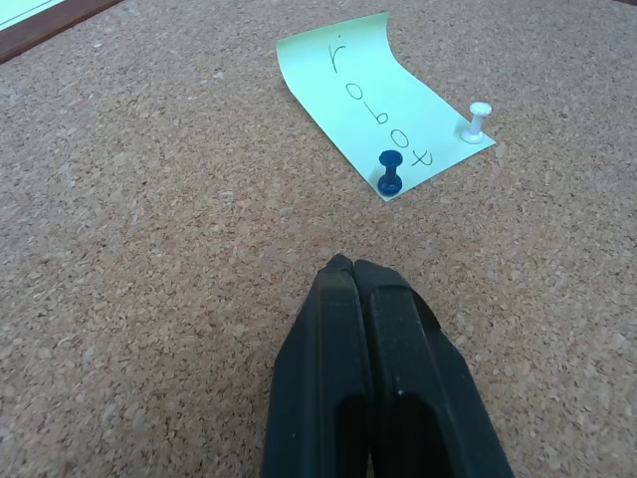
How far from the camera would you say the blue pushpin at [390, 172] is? 12.1 centimetres
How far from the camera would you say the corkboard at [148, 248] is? 11.2 centimetres
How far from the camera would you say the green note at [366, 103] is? 15.0 centimetres
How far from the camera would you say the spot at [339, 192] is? 12.6 centimetres
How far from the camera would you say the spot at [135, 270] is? 10.8 centimetres
